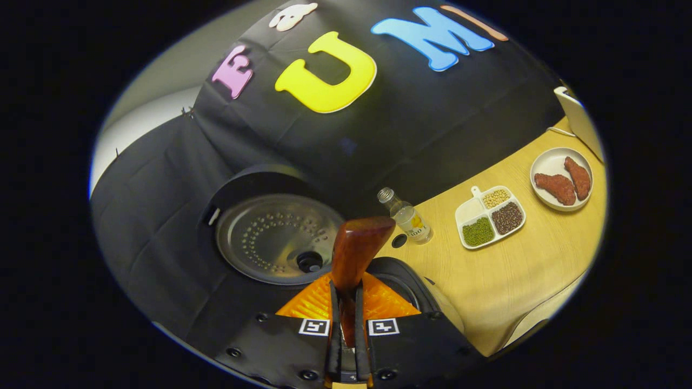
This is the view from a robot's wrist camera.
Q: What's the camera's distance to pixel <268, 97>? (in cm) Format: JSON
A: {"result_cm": 49.0}
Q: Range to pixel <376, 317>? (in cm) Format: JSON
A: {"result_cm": 7.2}
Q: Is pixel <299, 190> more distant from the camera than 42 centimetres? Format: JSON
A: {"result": false}
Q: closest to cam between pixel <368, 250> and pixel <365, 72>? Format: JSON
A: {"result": "pixel <368, 250>"}
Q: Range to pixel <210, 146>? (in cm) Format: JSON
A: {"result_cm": 64.1}
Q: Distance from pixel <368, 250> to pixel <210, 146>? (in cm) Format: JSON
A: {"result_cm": 96.2}
